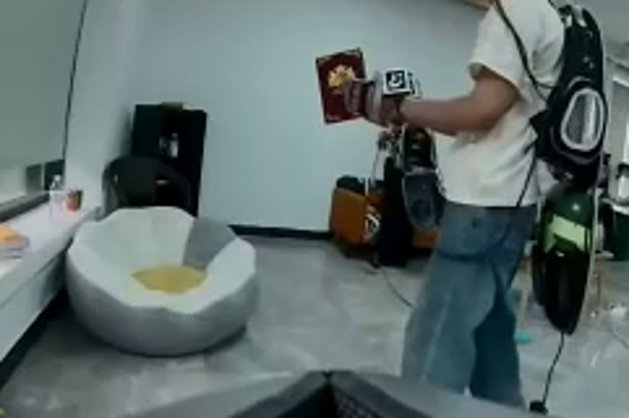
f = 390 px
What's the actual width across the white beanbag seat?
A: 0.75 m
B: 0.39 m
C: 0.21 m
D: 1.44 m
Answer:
A
